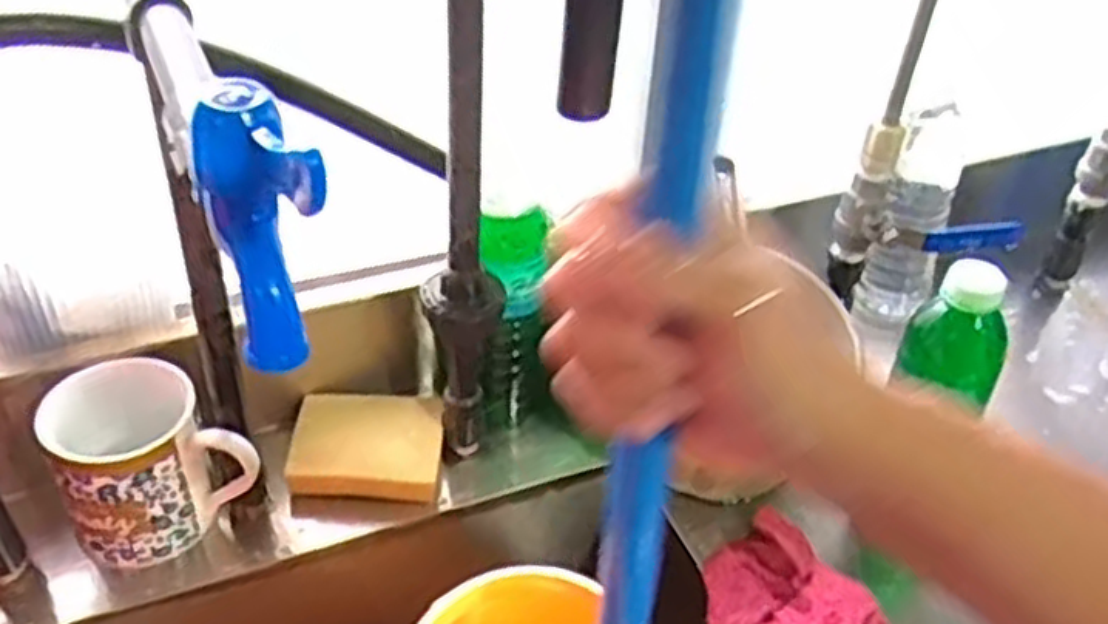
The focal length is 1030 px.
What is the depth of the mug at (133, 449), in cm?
64.5
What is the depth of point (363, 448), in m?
0.70
